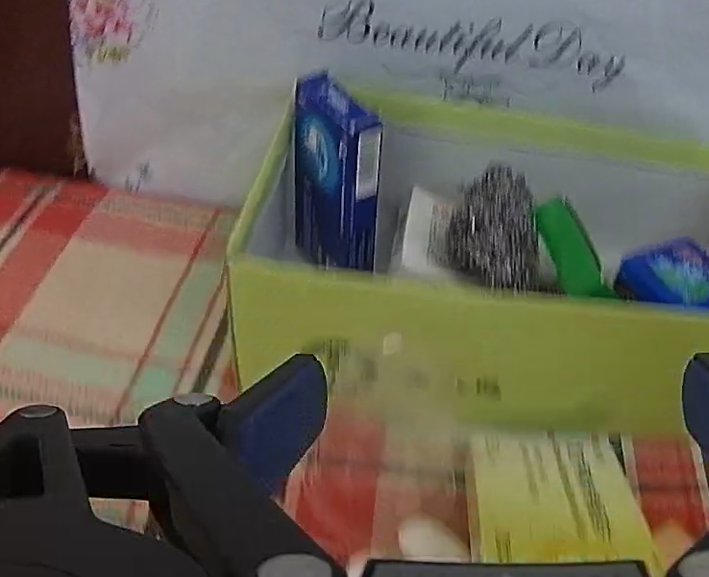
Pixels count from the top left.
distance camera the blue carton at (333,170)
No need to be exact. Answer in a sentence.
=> Seen from the camera, the blue carton at (333,170) lies at a depth of 0.35 m.
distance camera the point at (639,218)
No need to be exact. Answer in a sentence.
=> Seen from the camera, the point at (639,218) lies at a depth of 0.42 m.
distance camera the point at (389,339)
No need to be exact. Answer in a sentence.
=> Seen from the camera, the point at (389,339) lies at a depth of 0.30 m.
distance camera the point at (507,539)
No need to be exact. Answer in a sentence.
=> Seen from the camera, the point at (507,539) lies at a depth of 0.25 m.
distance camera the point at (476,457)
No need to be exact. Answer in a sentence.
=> Seen from the camera, the point at (476,457) lies at a depth of 0.30 m.
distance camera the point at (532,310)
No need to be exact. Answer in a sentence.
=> Seen from the camera, the point at (532,310) lies at a depth of 0.28 m.
